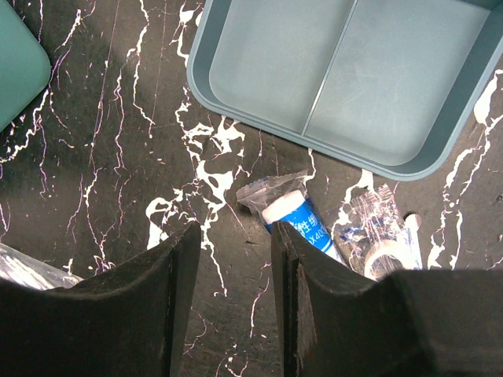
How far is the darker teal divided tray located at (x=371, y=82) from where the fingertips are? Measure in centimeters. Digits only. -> 12.4
